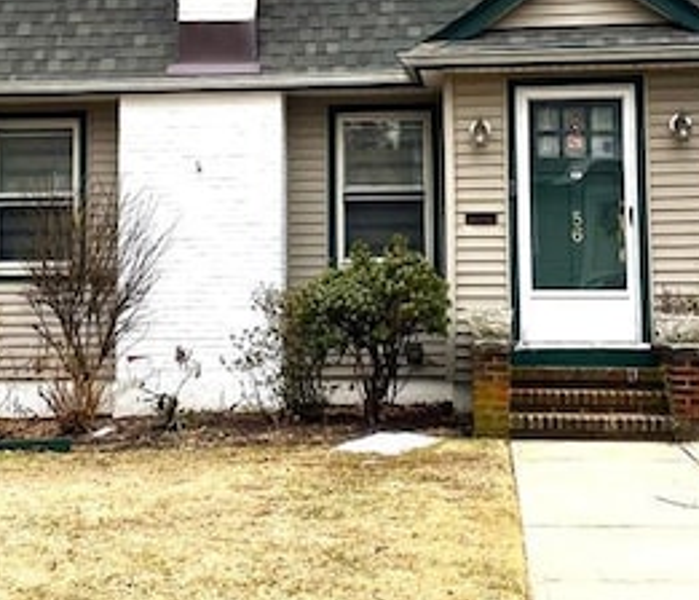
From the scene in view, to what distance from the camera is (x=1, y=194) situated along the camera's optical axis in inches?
578

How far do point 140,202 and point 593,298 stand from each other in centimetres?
404

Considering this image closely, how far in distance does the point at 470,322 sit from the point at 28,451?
369cm

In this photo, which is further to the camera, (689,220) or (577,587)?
(689,220)

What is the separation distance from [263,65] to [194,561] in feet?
25.3

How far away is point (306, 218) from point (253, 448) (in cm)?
336

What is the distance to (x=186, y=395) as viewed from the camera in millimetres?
14014

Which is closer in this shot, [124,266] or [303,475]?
[303,475]

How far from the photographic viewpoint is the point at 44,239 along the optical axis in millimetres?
13459

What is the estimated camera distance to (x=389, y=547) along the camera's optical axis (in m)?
7.69

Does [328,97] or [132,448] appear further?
[328,97]

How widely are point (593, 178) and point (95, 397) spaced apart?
463cm

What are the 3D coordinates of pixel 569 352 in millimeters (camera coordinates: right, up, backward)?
(1793, -416, -13197)

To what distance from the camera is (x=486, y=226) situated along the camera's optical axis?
13.4 meters

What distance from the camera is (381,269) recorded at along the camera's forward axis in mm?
12847

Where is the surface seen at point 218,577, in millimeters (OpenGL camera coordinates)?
(-588, -1226, -7063)

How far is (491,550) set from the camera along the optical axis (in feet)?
25.4

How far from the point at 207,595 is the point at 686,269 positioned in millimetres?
7525

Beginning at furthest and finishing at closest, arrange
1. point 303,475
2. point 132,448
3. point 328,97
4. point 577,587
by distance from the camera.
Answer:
1. point 328,97
2. point 132,448
3. point 303,475
4. point 577,587

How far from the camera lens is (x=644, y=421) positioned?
1235cm

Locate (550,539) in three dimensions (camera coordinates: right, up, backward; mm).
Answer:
(1007, -1205, -8218)

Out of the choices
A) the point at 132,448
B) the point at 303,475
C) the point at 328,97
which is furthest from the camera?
the point at 328,97

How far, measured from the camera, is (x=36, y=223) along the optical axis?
46.8 feet
